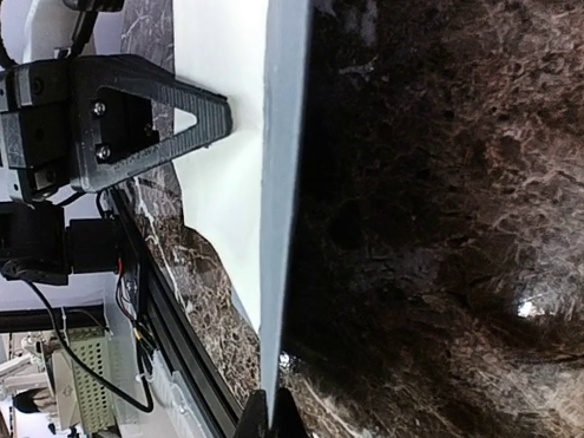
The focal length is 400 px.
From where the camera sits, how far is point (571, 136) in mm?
69

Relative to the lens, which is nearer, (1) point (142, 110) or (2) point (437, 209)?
(2) point (437, 209)

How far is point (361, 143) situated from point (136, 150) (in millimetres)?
123

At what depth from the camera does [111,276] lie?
57.3 cm

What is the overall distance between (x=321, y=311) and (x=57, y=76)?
15.1 cm

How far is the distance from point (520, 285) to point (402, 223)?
1.54 inches

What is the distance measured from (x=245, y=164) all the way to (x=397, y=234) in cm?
8.0

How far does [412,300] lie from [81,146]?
0.157 m

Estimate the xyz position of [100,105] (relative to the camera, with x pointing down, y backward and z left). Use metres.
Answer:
(-0.052, -0.167, 0.088)

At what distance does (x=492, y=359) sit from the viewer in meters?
0.087

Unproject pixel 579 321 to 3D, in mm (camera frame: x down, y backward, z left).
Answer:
(22, -69, -61)

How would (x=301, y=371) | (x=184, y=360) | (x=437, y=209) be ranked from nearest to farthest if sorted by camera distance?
(x=437, y=209) < (x=301, y=371) < (x=184, y=360)

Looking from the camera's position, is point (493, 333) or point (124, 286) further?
point (124, 286)

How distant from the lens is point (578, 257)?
6.9 centimetres

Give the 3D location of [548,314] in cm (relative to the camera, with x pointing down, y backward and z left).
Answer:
(2.1, -7.5, -5.6)

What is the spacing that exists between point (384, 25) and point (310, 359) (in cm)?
12.1

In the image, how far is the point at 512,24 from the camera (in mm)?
76

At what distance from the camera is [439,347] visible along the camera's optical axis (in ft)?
0.332

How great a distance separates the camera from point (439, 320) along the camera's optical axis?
10.1 centimetres

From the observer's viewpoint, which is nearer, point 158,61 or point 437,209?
point 437,209

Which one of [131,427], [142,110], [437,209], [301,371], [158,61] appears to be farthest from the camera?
[131,427]

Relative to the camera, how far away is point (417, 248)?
107 mm

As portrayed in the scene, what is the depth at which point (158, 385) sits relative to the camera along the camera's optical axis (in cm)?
34.9
